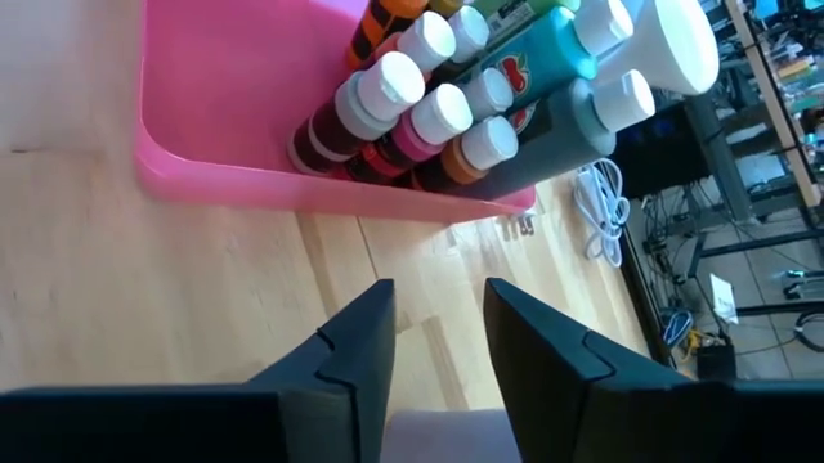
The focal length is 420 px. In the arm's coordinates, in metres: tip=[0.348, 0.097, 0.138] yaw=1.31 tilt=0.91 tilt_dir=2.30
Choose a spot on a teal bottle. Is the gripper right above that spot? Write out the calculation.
Teal bottle: pixel (547, 57)
Where the gripper would land: (267, 343)
Gap right in the image ≈ 0.108 m
Gap up in the image ≈ 0.162 m
Image right, in the arm's axes = (cos(yaw), sin(yaw)) = (cos(1.31), sin(1.31)) = (0.258, 0.966)
Image up, in the arm's axes = (-sin(yaw), cos(yaw)) = (-0.966, 0.258)
Move = gap right × image right + gap up × image up = 0.108 × (0.258, 0.966) + 0.162 × (-0.966, 0.258) = (-0.129, 0.146) m
Target = tip + move = (0.348, 0.097) + (-0.129, 0.146) = (0.219, 0.243) m
Length of the move = √((-0.129)² + 0.146²) = 0.195 m
Lined up (within 0.02 m)? 0.195 ≥ 0.02, so no
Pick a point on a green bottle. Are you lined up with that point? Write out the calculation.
Green bottle: pixel (507, 21)
Where the gripper would land: (267, 343)
Gap right in the image ≈ 0.103 m
Gap up in the image ≈ 0.205 m
Image right, in the arm's axes = (cos(yaw), sin(yaw)) = (cos(1.31), sin(1.31)) = (0.258, 0.966)
Image up, in the arm's axes = (-sin(yaw), cos(yaw)) = (-0.966, 0.258)
Move = gap right × image right + gap up × image up = 0.103 × (0.258, 0.966) + 0.205 × (-0.966, 0.258) = (-0.171, 0.152) m
Target = tip + move = (0.348, 0.097) + (-0.171, 0.152) = (0.177, 0.249) m
Length of the move = √((-0.171)² + 0.152²) = 0.229 m
Lined up (within 0.02 m)? 0.229 ≥ 0.02, so no
